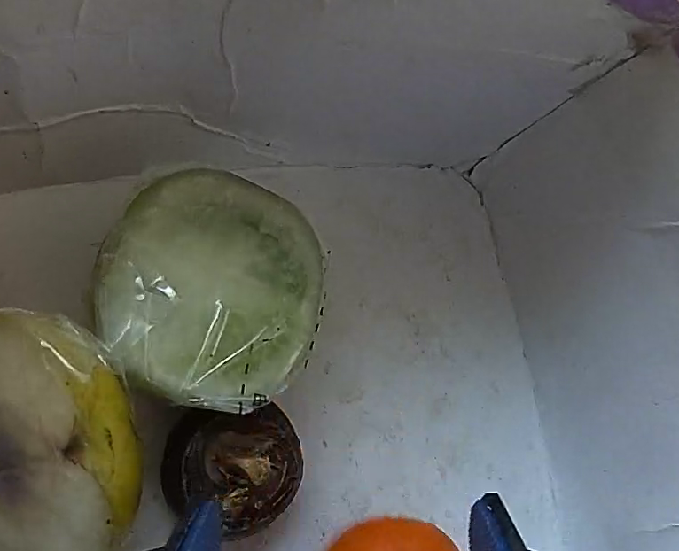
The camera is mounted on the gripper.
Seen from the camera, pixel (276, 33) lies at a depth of thirteen centimetres.
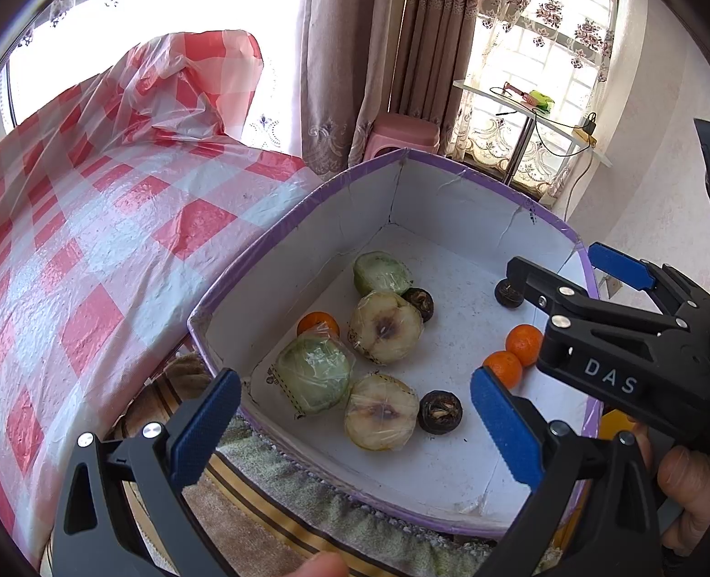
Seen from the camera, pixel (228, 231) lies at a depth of nineteen centimetres.
